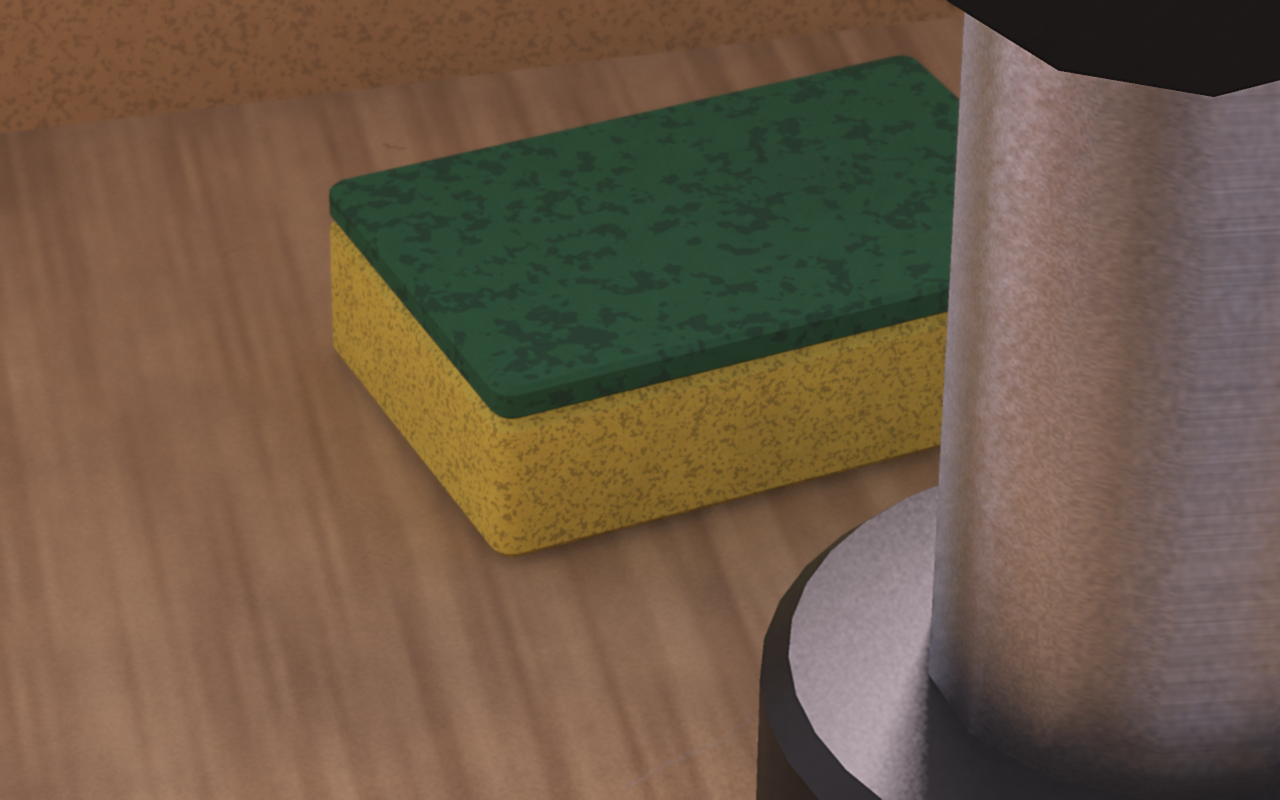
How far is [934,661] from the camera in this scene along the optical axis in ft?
2.17

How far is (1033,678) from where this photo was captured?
640 millimetres

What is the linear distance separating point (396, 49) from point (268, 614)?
0.564ft

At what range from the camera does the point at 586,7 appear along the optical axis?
883mm

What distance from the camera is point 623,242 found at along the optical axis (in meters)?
0.77

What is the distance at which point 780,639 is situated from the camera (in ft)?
2.22

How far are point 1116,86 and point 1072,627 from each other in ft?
0.27

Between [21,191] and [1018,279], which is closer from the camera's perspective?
[1018,279]

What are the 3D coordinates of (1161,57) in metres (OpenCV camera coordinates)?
(0.063, -0.041, 0.566)

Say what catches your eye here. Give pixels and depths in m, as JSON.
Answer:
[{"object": "sponge", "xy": [660, 301], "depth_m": 0.754}]

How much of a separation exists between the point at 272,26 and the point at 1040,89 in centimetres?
29.8

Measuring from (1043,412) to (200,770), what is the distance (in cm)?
15.5

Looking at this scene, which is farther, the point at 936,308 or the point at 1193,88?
the point at 936,308

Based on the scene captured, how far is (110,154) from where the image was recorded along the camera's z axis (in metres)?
0.86

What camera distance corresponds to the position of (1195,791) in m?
0.64

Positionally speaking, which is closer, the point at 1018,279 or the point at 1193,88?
the point at 1193,88

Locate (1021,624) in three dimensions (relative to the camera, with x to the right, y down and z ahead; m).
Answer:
(0.052, 0.030, 0.638)

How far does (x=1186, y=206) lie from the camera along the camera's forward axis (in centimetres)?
59.2
